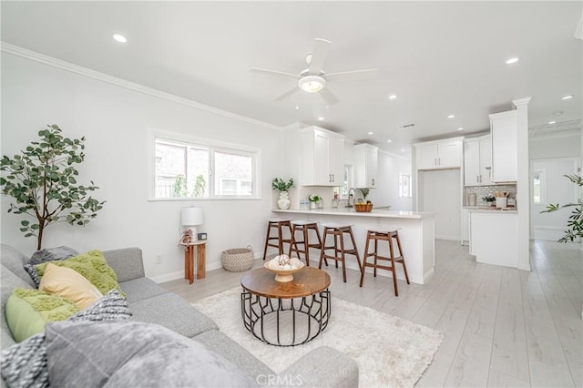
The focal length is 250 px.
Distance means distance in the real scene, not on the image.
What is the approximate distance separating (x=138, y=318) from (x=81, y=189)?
178 cm

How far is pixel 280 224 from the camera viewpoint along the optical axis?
448cm

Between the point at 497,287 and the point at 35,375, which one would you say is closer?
the point at 35,375

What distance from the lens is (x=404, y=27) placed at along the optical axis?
7.18 feet

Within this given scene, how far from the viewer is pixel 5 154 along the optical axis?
246 centimetres

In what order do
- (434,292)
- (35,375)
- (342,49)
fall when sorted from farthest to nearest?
(434,292) → (342,49) → (35,375)

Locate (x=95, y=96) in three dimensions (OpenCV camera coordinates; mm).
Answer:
(-2382, -1188, 2984)

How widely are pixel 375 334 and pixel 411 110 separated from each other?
12.2 ft

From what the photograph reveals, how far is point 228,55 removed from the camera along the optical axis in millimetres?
2619

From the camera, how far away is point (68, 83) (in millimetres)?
2812

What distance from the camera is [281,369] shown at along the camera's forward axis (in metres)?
1.73

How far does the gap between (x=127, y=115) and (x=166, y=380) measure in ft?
11.7

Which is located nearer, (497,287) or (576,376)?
(576,376)

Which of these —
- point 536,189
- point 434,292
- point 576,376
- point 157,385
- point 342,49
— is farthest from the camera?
point 536,189

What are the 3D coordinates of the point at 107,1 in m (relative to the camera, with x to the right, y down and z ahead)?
(-1.42, -1.49, 1.90)

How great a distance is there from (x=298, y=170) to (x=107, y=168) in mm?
3158

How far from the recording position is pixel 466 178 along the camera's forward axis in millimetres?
5895

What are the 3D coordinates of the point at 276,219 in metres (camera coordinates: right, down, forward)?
(-0.28, 0.49, 4.62)

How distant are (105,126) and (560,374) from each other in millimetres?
4818

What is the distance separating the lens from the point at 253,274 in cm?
238

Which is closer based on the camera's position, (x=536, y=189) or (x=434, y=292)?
(x=434, y=292)

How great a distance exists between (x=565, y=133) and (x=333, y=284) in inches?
267

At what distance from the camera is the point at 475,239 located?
4418 mm
